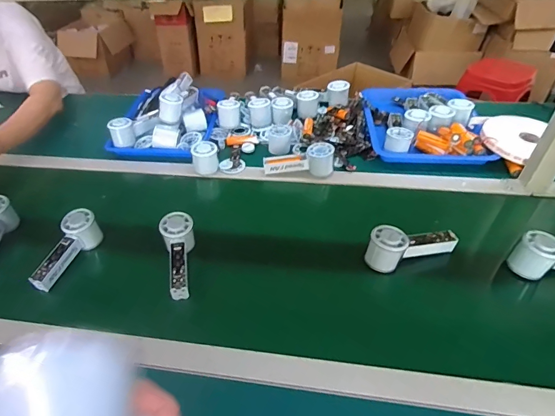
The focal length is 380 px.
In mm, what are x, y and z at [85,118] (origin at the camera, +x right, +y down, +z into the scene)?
(-549, -255, 1028)

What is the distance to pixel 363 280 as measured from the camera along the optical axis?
25.49 inches

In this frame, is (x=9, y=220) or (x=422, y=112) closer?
(x=9, y=220)

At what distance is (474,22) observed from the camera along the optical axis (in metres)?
2.335

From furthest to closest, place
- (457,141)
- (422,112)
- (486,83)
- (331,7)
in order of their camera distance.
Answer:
(331,7) > (486,83) > (422,112) > (457,141)

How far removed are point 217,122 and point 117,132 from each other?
0.808ft

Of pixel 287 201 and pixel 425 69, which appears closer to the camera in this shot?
pixel 287 201

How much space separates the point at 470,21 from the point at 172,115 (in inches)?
85.63

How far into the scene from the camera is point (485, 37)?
7.677ft

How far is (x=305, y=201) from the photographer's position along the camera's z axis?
0.882 m

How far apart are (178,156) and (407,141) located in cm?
50.6

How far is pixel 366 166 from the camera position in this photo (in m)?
0.874

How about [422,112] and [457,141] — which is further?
[422,112]

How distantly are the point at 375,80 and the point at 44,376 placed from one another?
217.4 centimetres

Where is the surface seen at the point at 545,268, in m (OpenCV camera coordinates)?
(0.400, 0.093, 0.610)

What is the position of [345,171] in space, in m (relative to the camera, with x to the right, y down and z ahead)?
(0.141, -0.078, 0.824)

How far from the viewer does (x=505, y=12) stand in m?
2.238

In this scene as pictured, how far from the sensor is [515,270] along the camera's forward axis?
24.83 inches

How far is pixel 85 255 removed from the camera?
666 millimetres

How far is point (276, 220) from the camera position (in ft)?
2.982

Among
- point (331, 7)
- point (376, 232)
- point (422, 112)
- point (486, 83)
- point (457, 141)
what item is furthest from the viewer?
point (331, 7)

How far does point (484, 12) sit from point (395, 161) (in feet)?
6.492

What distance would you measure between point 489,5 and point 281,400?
2.575m
